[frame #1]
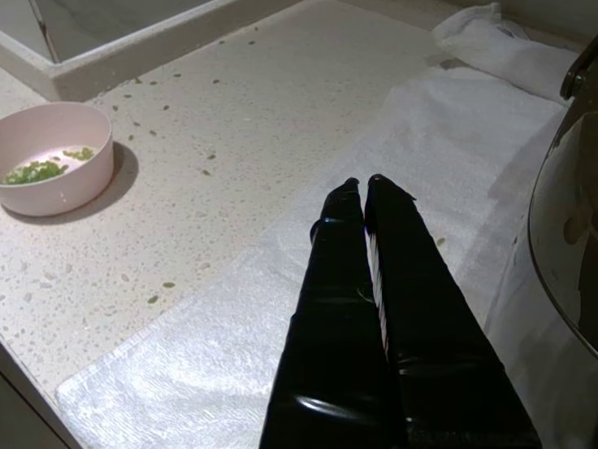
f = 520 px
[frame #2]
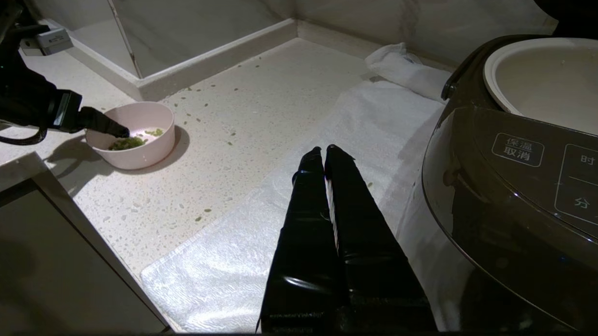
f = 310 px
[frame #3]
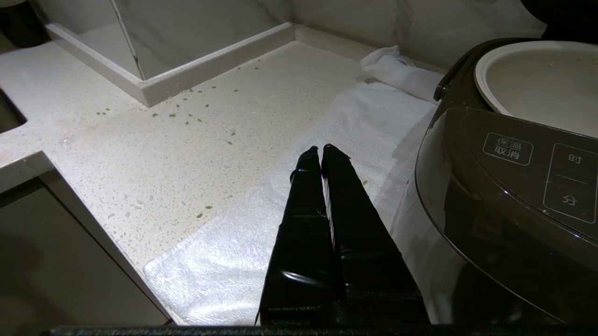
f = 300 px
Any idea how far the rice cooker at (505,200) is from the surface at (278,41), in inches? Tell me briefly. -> Best guess: 27.4 inches.
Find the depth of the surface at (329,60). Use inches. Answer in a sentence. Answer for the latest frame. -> It's about 27.1 inches away.
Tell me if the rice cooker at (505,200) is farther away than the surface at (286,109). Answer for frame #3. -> no
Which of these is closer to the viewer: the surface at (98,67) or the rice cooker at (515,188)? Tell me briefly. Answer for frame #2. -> Closer: the rice cooker at (515,188)
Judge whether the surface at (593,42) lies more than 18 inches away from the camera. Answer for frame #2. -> no
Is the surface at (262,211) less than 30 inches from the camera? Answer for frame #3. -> yes
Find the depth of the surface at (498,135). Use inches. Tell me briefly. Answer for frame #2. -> 6.5 inches or so.
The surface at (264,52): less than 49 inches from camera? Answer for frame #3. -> yes
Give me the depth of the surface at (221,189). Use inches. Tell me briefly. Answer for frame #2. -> About 16.5 inches from the camera.
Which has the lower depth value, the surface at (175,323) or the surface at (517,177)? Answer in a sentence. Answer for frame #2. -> The surface at (517,177) is the nearer one.
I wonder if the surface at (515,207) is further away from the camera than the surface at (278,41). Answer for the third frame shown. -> no
